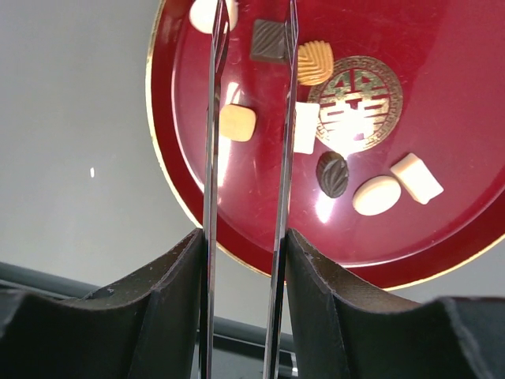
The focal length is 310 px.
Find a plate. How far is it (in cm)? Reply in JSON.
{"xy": [418, 76], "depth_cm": 22.6}
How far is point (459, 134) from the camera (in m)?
0.237
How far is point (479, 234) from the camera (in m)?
0.246
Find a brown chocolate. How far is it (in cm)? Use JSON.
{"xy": [332, 171], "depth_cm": 23.7}
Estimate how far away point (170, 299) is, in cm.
7.8
